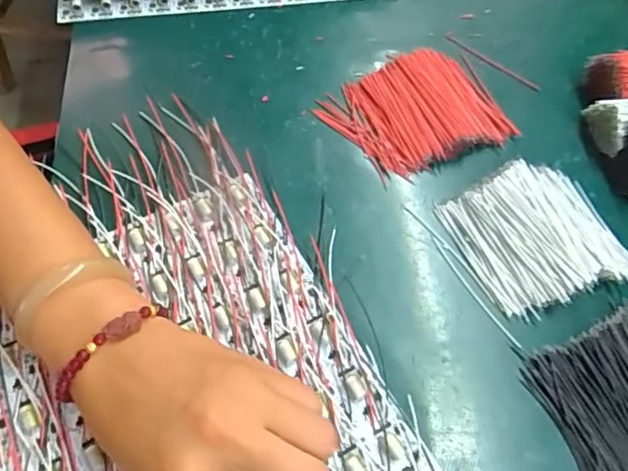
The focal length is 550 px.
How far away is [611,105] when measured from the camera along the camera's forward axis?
38.4cm

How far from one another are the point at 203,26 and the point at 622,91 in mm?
308

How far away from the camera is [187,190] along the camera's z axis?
35.1 centimetres

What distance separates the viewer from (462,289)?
0.340 metres

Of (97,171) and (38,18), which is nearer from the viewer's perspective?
(97,171)

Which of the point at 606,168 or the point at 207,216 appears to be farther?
the point at 606,168

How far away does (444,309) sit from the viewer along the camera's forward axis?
0.333 m

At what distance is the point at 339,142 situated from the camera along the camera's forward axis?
386 mm

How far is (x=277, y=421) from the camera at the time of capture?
0.229 m

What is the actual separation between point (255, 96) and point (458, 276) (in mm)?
192

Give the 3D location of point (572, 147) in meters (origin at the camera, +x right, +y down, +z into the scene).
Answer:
(0.181, -0.062, 0.395)

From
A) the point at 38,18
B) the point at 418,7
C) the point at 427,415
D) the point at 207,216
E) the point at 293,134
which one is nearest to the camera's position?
the point at 427,415

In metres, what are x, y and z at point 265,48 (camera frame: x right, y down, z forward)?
(-0.038, -0.146, 0.424)

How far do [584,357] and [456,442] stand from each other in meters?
0.088

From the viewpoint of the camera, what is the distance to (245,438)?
0.216 meters

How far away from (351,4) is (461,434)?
33.9 cm

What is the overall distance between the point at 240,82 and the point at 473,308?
0.231m

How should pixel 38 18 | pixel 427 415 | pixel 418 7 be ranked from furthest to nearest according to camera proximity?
pixel 38 18
pixel 418 7
pixel 427 415

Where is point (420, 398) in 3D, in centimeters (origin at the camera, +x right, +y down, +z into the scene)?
(5.9, 9.0, 30.5)

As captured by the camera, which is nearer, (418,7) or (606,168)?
(606,168)

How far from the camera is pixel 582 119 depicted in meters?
0.405

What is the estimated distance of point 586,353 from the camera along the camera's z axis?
0.315 meters

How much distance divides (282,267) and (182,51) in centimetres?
19.7
